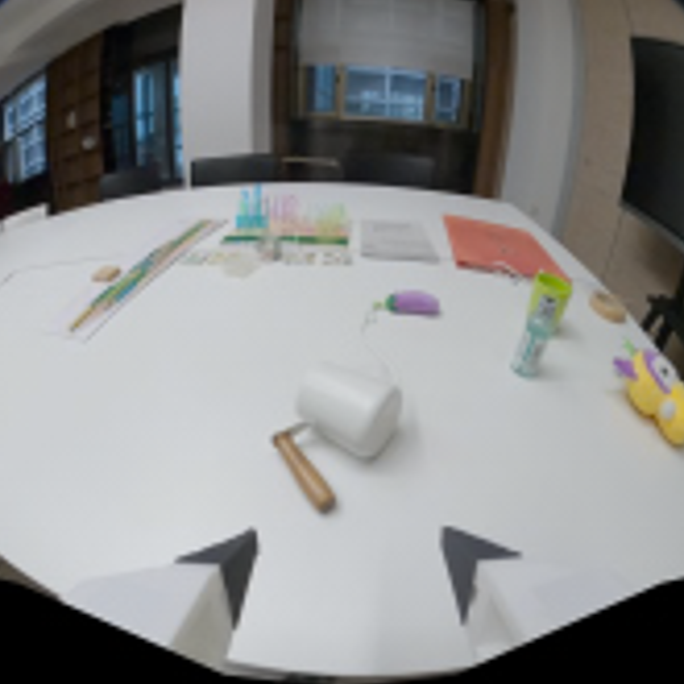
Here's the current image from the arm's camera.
Operator: The surface at (312, 147) is how far from the camera? In cm, please. Leave out the unit.
Robot: 443.0
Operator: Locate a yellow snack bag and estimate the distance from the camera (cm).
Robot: not in frame
Operator: How far do you reckon the surface at (254, 72) is from the grey sheet at (395, 238)? In cm, please. Leave out the unit.
Robot: 247.3
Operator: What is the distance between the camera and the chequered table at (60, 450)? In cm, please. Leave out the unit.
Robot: no chequered table visible
Operator: What's the camera's distance to the surface at (358, 105)? In cm, please. Leave out the unit.
Robot: 401.1
Operator: Depth estimate for the orange mat, please. In cm, please. Leave out the unit.
Robot: 88.7
Operator: Can you measure the green bottle at (540, 321) to the surface at (325, 84)? In cm, please. Leave out the unit.
Robot: 484.4
